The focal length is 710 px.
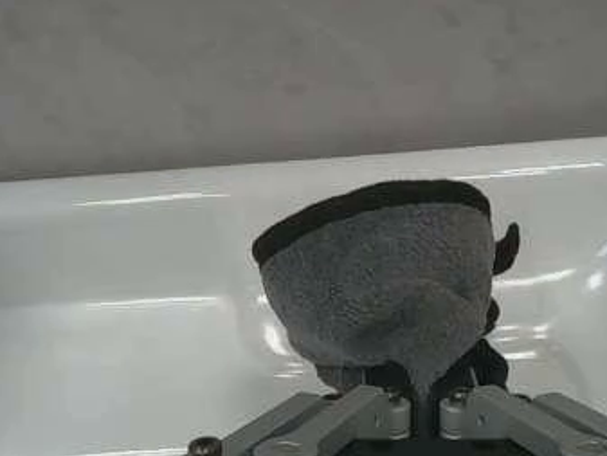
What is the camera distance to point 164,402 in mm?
352

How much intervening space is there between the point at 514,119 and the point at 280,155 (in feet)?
0.40

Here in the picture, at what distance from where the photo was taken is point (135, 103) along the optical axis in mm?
343

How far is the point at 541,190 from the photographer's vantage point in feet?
1.11

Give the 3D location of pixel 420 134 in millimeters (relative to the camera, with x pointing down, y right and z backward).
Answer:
(-48, 60, -356)

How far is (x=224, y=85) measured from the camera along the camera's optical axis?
335 mm

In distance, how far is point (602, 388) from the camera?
0.32 m

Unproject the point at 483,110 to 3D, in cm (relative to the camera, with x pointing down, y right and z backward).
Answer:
(-5.9, 9.1, -34.6)

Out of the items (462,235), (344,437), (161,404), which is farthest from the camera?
(161,404)

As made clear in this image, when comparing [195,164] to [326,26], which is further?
[195,164]

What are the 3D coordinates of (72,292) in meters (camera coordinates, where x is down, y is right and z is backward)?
(0.034, -0.121, -0.389)

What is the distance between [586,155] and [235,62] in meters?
0.18

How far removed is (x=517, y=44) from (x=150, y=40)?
16.8 centimetres

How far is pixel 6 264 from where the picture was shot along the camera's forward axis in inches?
14.85

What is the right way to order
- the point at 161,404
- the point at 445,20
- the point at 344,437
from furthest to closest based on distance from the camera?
the point at 161,404
the point at 445,20
the point at 344,437

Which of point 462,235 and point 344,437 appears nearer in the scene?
point 344,437

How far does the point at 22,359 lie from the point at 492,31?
0.935 ft

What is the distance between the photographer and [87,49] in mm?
323

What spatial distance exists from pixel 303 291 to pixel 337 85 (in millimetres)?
160

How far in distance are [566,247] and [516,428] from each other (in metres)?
0.22

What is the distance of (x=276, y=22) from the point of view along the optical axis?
12.32 inches

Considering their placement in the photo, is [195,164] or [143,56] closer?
[143,56]

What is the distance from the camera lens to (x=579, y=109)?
0.35m
